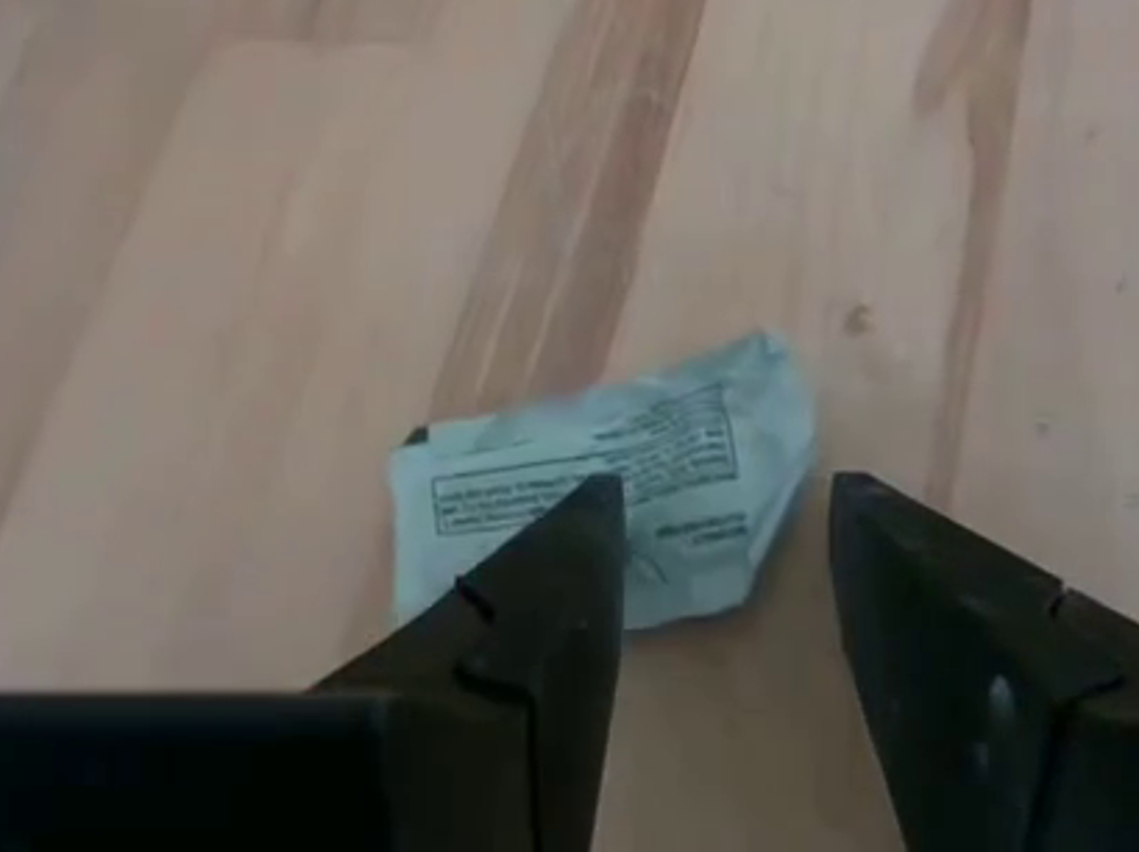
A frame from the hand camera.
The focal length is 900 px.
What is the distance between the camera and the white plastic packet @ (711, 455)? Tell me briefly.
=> It's about 107 millimetres away.
